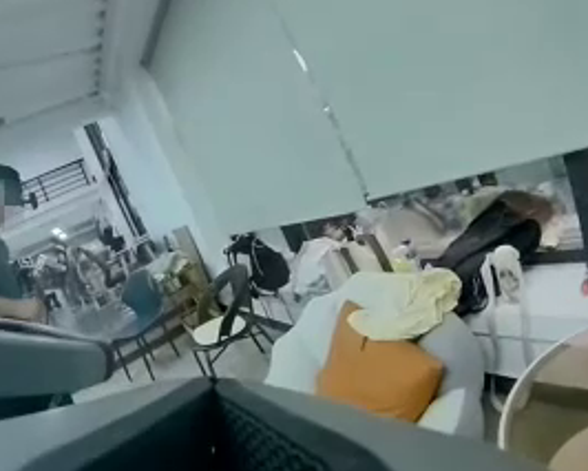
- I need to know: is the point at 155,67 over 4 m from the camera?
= no
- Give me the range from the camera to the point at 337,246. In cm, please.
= 166.0
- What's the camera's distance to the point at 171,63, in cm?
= 239.0
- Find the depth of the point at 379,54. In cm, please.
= 118.5
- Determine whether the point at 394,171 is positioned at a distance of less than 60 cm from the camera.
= no
